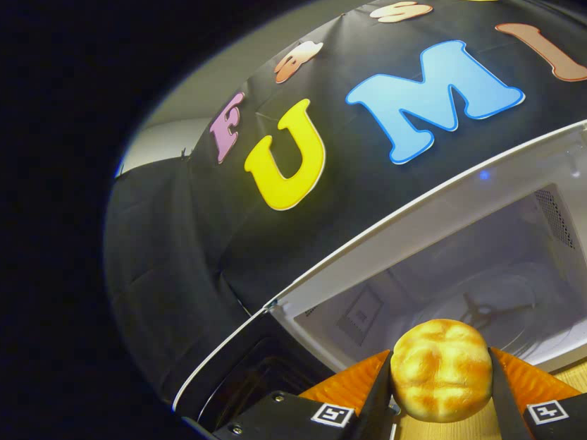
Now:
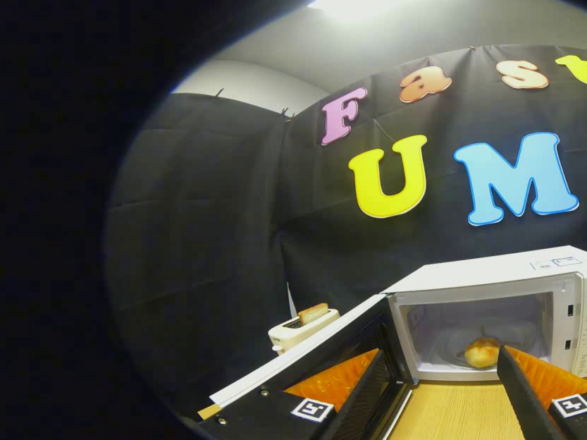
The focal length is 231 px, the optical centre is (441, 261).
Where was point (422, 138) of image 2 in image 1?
[304, 102]
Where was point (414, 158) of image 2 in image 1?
[303, 125]
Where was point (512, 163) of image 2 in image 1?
[419, 80]
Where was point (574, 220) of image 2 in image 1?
[528, 112]
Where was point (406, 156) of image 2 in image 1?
[294, 128]
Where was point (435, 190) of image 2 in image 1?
[339, 147]
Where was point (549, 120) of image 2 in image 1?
[445, 33]
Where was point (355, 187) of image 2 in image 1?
[258, 187]
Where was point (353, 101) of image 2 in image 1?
[234, 108]
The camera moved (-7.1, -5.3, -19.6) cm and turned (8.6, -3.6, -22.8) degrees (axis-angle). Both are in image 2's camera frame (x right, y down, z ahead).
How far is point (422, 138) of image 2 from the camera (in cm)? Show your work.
In image 1: (304, 102)
Lens distortion: too large to triangulate
Depth ~ 69.6 cm
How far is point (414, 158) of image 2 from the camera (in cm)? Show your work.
In image 1: (303, 125)
Lens distortion: too large to triangulate
Depth ~ 71.3 cm
